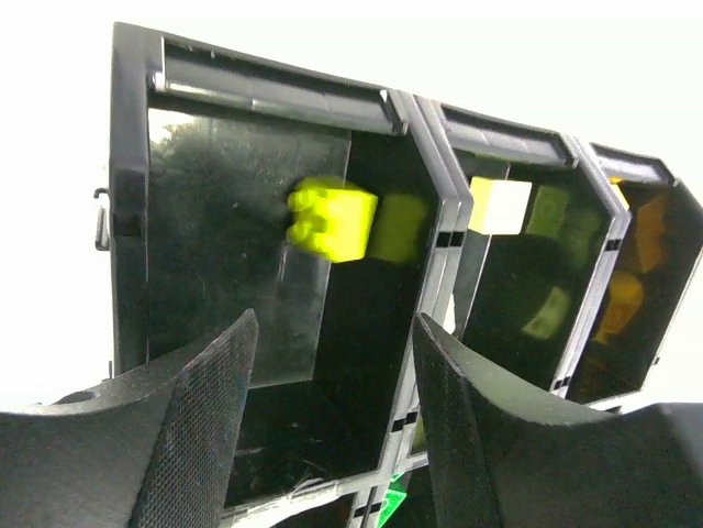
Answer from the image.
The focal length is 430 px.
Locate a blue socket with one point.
The camera can't see the blue socket from here.
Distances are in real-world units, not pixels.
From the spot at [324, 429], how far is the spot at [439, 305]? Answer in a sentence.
Going straight from the spot at [324, 429] to the spot at [439, 305] covers 3.7 inches.
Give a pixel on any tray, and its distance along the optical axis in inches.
[132, 220], 4.6 inches
